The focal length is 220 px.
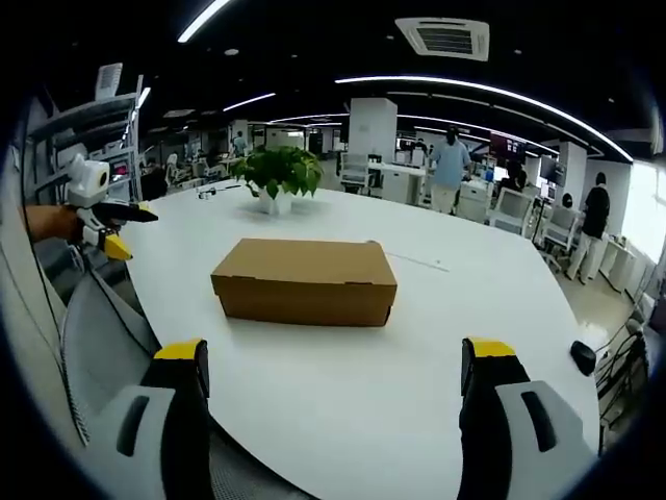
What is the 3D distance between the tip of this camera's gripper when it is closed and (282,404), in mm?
193

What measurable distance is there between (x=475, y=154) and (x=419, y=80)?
8.598 ft

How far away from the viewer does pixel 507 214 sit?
6.031ft

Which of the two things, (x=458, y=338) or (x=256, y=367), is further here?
(x=458, y=338)

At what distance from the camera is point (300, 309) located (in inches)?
13.50

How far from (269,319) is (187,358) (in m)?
0.298

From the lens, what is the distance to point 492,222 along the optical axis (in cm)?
194.8

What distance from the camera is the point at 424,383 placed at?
252 millimetres

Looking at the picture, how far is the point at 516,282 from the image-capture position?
1.544ft

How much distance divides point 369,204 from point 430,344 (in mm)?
855

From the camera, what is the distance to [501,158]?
216.9 centimetres

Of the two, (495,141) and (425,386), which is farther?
(495,141)

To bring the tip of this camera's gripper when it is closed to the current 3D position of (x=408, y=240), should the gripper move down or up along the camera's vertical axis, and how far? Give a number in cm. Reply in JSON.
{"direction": "up", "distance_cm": 7.6}

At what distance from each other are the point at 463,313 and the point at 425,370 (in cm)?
17.9

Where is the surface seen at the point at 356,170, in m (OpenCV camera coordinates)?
(0.364, -1.241, 3.429)

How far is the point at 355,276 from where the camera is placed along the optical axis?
0.335m

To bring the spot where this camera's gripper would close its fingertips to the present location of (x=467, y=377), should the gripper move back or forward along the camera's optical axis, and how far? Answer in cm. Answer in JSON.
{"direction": "back", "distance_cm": 5.5}

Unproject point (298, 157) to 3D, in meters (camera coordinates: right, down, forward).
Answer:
(-0.142, -0.350, 0.813)

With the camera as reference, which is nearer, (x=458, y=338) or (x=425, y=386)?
(x=425, y=386)

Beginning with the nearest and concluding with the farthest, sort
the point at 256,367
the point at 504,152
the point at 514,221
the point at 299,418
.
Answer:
the point at 299,418
the point at 256,367
the point at 514,221
the point at 504,152

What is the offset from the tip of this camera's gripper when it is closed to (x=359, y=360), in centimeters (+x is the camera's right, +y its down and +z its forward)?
(2.7, 11.6, 16.8)

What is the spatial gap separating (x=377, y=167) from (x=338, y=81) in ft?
7.628

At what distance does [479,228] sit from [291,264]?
913 mm

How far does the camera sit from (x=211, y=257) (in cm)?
55.2

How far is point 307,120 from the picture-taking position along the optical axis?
550.7cm

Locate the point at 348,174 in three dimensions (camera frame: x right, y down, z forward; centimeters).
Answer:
(23.1, -118.7, 349.4)

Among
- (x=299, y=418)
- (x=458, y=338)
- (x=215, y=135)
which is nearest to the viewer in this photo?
(x=299, y=418)
